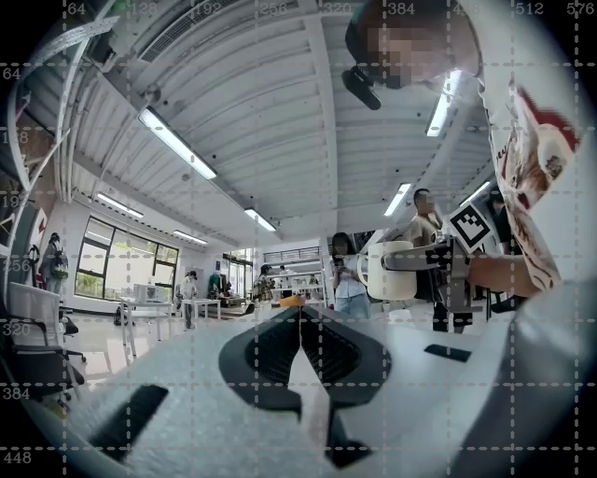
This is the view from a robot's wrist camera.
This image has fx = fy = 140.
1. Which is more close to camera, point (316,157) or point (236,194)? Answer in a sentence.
Of point (316,157) and point (236,194), the lower depth value goes to point (316,157).
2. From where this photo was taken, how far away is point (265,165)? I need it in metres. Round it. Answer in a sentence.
Seen from the camera, point (265,165) lies at a depth of 2.1 m.
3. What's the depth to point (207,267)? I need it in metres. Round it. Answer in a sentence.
The range from the camera to point (207,267) is 5.5 m.
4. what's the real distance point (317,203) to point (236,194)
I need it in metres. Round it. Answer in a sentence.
The actual distance between point (317,203) and point (236,194) is close to 1.9 m.
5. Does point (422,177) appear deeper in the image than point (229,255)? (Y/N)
N
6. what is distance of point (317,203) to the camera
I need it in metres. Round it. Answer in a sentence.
The depth of point (317,203) is 3.4 m.
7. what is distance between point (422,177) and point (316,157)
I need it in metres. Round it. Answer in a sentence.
The actual distance between point (422,177) and point (316,157) is close to 2.5 m.
